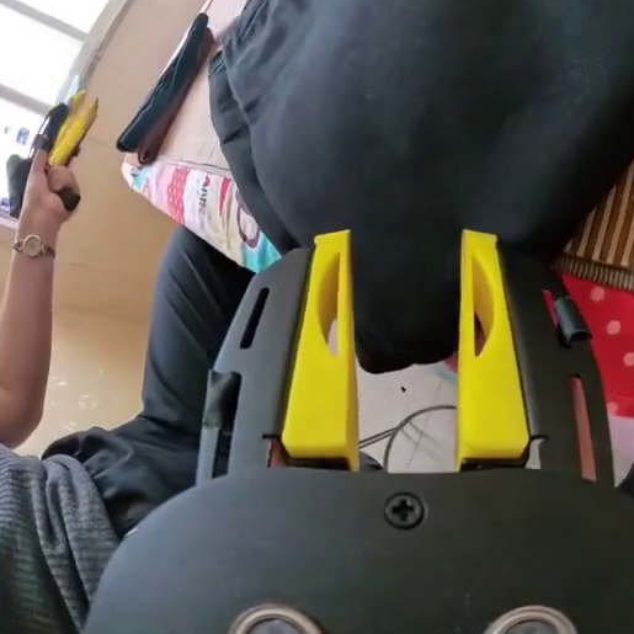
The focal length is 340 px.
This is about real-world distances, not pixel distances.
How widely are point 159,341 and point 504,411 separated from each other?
507 millimetres

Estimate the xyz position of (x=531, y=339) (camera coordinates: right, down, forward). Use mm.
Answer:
(50, 7, 72)

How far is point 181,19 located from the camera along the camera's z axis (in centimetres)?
118.5

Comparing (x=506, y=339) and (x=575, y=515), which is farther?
(x=506, y=339)

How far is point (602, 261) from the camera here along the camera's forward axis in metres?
0.132

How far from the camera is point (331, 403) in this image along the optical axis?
0.073 meters

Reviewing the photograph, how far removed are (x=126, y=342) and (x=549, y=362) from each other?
1.947 metres

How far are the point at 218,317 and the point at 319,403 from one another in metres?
0.439

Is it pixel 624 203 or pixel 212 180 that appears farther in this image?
pixel 212 180

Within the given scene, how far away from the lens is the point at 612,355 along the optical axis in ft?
0.430

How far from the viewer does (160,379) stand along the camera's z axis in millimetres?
476

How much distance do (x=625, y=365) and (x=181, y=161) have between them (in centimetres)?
69.4

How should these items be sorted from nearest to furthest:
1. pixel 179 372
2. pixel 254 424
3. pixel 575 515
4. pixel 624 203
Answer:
1. pixel 575 515
2. pixel 254 424
3. pixel 624 203
4. pixel 179 372

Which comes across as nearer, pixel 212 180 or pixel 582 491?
pixel 582 491

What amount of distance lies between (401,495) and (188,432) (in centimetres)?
46.3

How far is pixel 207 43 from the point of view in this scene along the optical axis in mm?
670

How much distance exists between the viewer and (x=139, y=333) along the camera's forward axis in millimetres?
1807

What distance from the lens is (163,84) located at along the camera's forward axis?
0.694m

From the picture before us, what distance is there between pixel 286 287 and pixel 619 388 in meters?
0.169

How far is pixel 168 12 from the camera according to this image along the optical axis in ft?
3.783

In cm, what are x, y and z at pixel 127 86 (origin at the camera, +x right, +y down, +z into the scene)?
(-94.5, -96.9, 126.8)

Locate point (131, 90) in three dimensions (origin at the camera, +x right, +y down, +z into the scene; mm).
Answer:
(-926, -957, 1282)

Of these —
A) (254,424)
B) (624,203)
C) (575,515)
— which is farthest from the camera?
(624,203)
